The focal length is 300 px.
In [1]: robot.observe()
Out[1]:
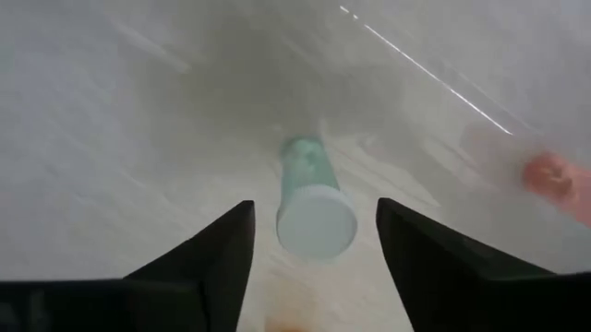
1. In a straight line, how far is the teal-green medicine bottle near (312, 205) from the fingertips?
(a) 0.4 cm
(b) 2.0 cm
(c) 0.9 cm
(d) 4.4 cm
b
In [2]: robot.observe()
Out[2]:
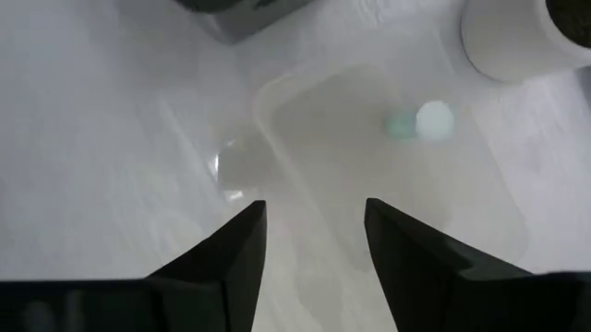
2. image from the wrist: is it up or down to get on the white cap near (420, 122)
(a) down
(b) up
b
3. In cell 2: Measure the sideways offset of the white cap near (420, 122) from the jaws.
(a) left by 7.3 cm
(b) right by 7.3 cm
b
